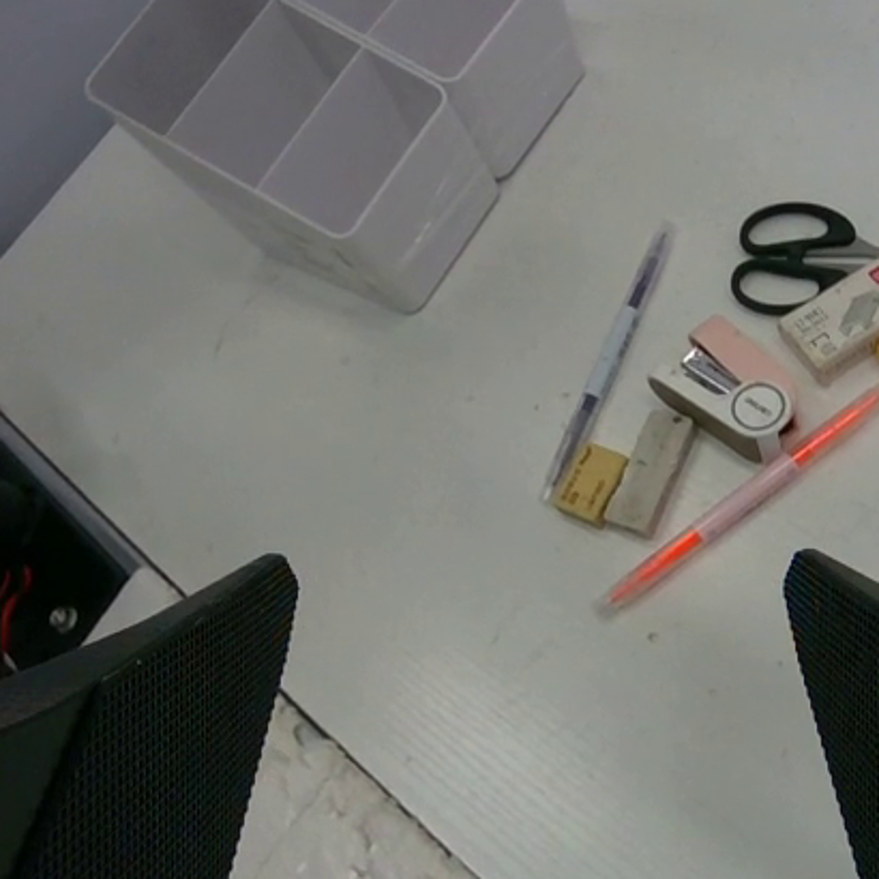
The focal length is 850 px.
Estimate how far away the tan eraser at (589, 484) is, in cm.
37.8
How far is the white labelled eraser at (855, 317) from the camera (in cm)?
36.1
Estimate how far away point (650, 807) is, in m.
0.311
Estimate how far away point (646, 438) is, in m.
0.362
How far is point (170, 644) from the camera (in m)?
0.103
